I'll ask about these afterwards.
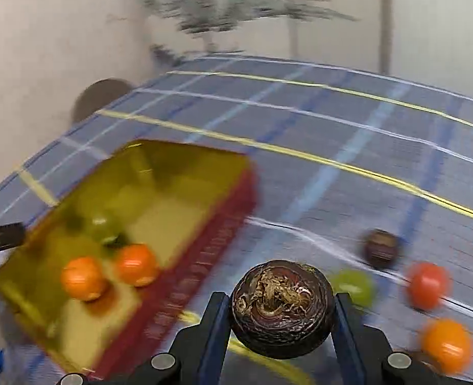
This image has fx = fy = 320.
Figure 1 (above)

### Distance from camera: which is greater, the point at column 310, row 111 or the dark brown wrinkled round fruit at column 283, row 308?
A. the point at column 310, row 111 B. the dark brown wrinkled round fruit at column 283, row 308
A

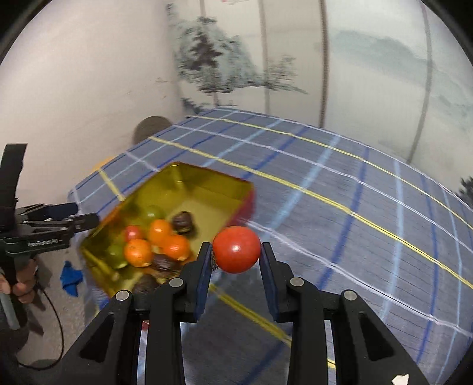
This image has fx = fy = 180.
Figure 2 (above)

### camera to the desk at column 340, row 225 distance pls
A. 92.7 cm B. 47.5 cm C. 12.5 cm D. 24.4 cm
D

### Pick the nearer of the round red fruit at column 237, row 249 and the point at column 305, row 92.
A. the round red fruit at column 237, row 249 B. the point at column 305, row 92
A

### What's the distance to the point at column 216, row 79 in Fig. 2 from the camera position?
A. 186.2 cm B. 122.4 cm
B

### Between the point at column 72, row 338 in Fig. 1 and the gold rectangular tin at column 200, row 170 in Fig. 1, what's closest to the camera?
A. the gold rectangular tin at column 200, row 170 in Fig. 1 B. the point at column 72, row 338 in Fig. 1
B

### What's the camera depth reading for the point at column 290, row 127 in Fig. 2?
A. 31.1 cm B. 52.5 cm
B

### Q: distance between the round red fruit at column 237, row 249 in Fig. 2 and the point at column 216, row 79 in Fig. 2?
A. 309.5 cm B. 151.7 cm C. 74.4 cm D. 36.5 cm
B

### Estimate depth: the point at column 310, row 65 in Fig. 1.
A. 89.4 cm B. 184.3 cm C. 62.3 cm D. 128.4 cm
C

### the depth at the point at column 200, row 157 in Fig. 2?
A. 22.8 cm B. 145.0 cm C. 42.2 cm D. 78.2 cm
C

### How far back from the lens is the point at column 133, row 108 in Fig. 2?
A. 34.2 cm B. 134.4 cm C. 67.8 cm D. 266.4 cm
B

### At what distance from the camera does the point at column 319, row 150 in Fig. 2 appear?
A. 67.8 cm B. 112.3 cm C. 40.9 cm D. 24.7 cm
C

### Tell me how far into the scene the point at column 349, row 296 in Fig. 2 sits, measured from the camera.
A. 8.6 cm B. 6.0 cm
B

